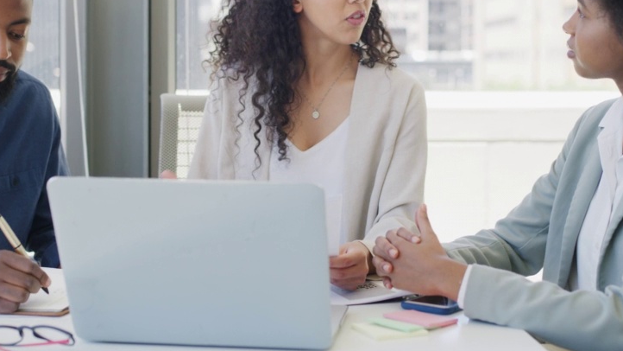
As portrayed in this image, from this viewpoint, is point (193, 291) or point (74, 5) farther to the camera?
point (74, 5)

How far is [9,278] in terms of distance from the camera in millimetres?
1445

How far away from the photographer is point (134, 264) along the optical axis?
1.21 meters

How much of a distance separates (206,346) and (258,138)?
984 millimetres

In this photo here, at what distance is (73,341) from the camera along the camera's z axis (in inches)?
51.3

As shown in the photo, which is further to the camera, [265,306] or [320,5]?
[320,5]

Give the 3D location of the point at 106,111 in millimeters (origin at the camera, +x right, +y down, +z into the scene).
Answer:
(-654, -205, 2880)

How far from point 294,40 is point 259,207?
1.27 metres

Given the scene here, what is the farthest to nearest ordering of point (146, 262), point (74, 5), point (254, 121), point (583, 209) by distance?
point (74, 5)
point (254, 121)
point (583, 209)
point (146, 262)

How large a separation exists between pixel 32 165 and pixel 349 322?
1.02 meters

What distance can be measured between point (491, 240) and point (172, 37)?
1.45m

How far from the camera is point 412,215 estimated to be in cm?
207

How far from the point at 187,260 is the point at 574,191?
944 mm

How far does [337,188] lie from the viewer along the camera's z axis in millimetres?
2146

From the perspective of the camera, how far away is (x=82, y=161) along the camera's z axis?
9.33 feet

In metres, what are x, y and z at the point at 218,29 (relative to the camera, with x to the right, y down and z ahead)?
(-0.26, -0.41, 2.51)

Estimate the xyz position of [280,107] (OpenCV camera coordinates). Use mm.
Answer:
(-76, -167, 2227)

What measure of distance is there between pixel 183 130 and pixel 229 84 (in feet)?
0.57

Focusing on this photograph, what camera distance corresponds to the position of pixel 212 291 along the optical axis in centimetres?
122

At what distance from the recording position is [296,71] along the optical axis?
230 cm

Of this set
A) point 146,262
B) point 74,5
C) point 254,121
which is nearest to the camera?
point 146,262

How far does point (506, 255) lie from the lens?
189 centimetres
